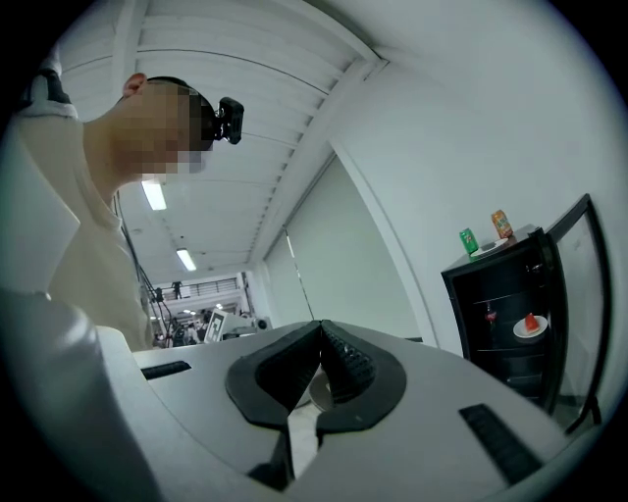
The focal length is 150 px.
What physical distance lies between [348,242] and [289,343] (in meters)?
1.45

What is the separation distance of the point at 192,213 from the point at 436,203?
2.98 metres

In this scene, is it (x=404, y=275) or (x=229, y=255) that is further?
(x=229, y=255)

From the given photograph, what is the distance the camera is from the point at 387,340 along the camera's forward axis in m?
0.08

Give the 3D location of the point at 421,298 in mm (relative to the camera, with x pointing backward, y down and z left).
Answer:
(-821, 314, -657)

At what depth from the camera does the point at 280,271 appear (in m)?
2.97

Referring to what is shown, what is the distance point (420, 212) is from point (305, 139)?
60.37 inches

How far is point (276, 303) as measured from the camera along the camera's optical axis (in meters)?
3.32

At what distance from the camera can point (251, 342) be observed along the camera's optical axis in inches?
2.86

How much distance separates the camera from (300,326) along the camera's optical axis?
9.7 centimetres

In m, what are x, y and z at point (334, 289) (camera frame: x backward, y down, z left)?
(-1.704, 0.470, -0.171)

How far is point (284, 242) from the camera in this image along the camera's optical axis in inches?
107.67

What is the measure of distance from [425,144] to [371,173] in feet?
1.46

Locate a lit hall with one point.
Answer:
(196, 293)

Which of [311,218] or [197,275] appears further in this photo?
[197,275]

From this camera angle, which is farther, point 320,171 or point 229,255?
point 229,255

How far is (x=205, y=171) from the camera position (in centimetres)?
144.5

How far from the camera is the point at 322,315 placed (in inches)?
75.52
